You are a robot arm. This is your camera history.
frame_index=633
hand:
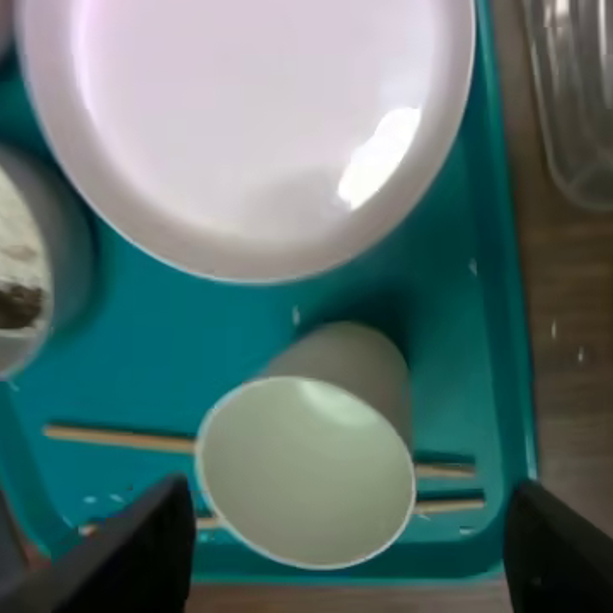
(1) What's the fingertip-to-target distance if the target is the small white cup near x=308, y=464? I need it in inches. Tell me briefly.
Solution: 5.2 in from the fingertips.
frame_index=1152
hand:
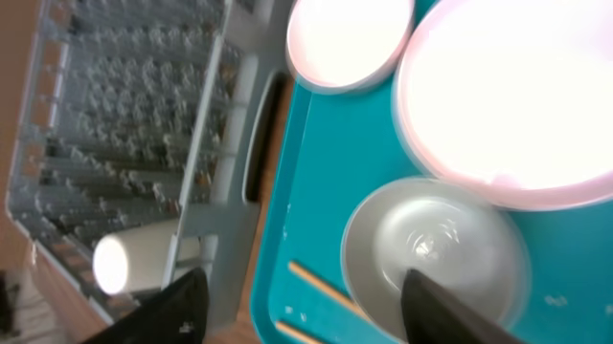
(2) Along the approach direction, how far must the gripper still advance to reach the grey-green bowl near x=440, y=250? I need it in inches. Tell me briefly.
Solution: Looks like 5.2 in.
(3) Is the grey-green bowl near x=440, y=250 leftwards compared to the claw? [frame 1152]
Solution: no
